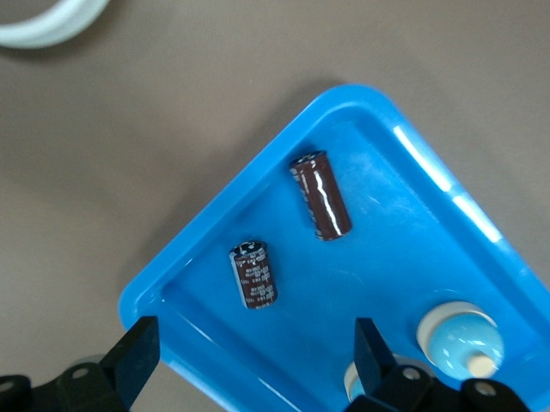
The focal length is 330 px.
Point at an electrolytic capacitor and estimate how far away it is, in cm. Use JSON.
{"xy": [310, 169], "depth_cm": 22.6}
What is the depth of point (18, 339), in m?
0.302
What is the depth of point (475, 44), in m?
0.230
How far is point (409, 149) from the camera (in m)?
0.220
